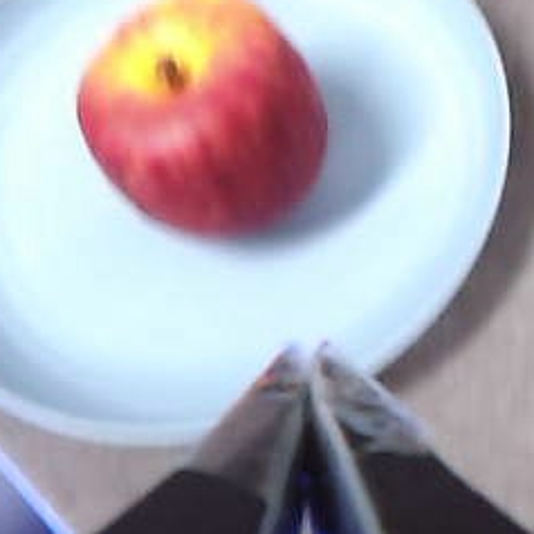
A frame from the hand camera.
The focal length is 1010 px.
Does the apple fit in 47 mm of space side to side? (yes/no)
no
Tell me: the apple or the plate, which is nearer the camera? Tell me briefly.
The apple is closer to the camera.
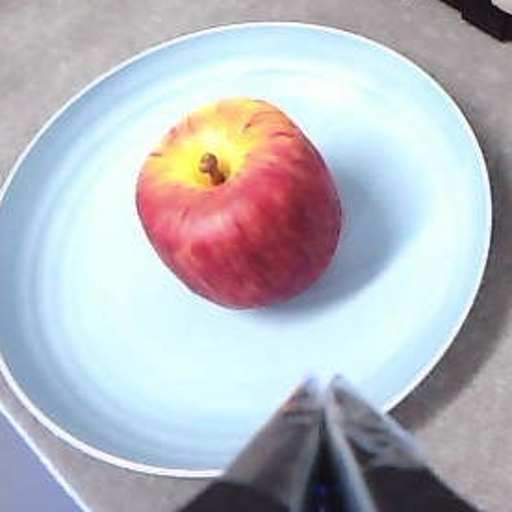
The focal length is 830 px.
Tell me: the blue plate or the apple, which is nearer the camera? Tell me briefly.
The apple is closer to the camera.
